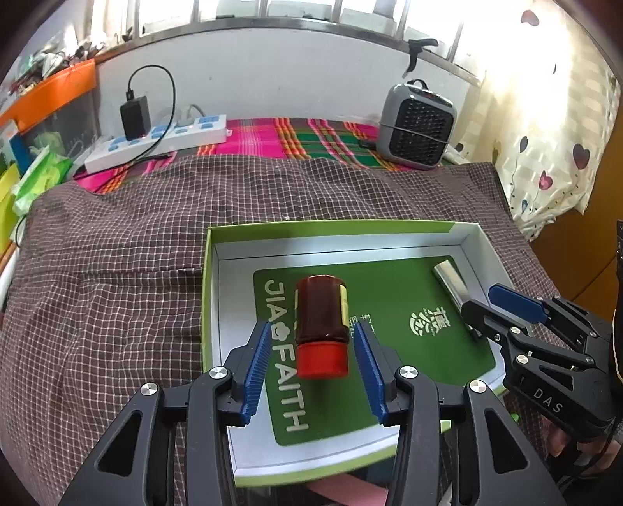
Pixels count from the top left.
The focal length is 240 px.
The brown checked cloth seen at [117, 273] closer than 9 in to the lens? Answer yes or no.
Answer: yes
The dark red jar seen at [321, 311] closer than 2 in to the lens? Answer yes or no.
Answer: no
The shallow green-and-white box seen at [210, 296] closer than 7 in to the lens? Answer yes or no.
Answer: yes
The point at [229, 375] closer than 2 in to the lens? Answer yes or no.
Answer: no
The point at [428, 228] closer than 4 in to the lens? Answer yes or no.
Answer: no
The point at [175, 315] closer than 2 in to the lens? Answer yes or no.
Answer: no
